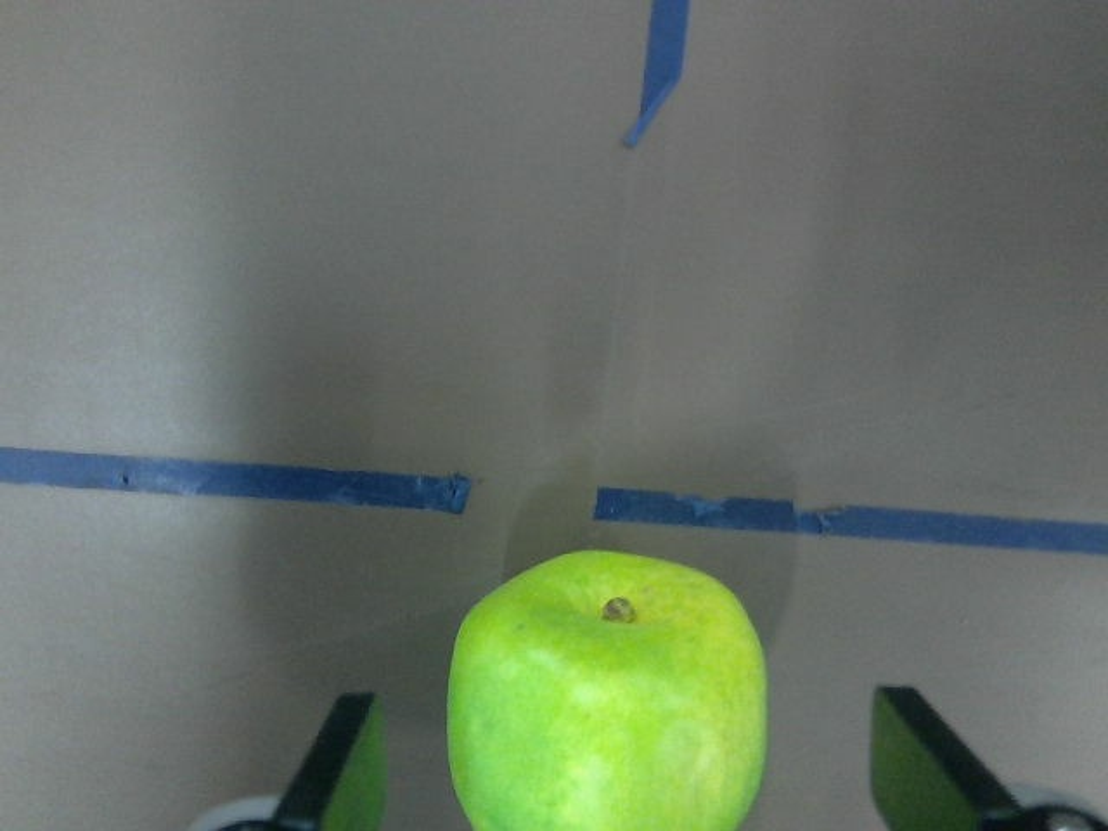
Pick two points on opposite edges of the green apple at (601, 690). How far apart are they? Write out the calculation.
Physical size: about 7.4 cm
Edges: (449, 690), (766, 690)
Size in the image = 766 - 449 = 317 px
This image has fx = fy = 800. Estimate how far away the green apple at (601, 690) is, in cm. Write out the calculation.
Distance from the camera = focal length * physical size / size in the image = 800 * 7.4 / 317 = 18.7 cm
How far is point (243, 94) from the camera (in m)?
0.202
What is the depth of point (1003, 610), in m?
0.247
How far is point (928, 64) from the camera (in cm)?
21.2
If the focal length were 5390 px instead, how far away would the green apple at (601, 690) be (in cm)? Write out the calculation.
Distance from the camera = focal length * physical size / size in the image = 5390 * 7.4 / 317 = 125.8 cm
